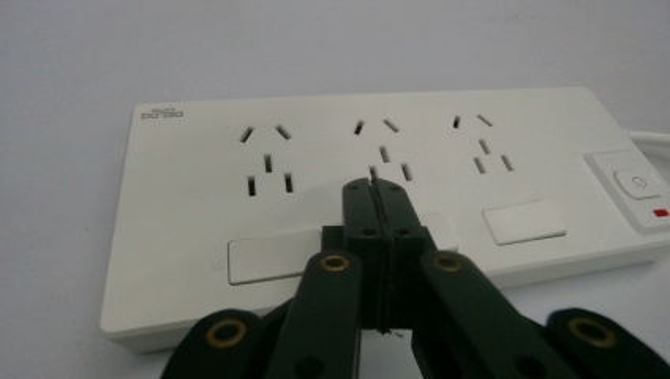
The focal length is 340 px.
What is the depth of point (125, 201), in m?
0.108
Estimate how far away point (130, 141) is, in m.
0.121
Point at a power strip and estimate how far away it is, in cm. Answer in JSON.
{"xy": [528, 179], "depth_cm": 13.4}
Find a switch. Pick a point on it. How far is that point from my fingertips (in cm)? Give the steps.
Where the fingertips would meet: at (366, 209), depth ≈ 11.2 cm
Switch: at (528, 221), depth ≈ 12.2 cm
Ahead = object depth - fingertip depth = 12.2 - 11.2 = 1.0 cm
Right of the fingertips ≈ 5.9 cm
Down from the fingertips ≈ 0.5 cm
Distance = √(ahead² + right² + down²) = √(1.0² + 5.9² + 0.5²) = 6.0 cm
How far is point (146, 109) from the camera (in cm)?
12.9
